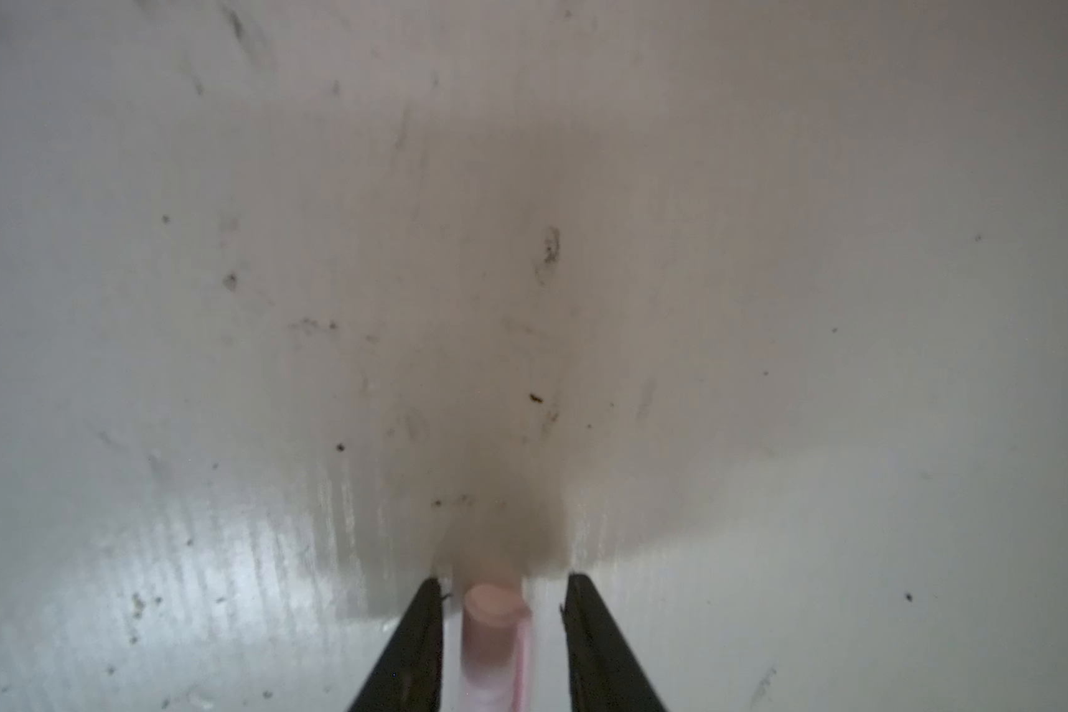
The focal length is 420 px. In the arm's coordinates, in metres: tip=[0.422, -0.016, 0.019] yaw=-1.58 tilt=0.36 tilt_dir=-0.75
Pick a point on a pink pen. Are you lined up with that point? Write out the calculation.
Pink pen: at (490, 646)
Going straight down, the gripper lands at: (500, 600)
Error right in the picture ≈ -0.003 m
Error up in the picture ≈ -0.008 m
Picture right, in the arm's axes = (cos(yaw), sin(yaw)) = (cos(-1.58), sin(-1.58)) = (-0.009, -1.000)
Picture up, in the arm's axes = (-sin(yaw), cos(yaw)) = (1.000, -0.009)
Move = error right × picture right + error up × picture up = -0.003 × (-0.009, -1.000) + (-0.008) × (1.000, -0.009) = (-0.008, 0.003) m
Goal = tip + move = (0.422, -0.016) + (-0.008, 0.003) = (0.414, -0.013) m
Length of the move = √((-0.008)² + 0.003²) = 0.009 m
Lined up (within 0.02 m)? 0.009 < 0.02, so yes
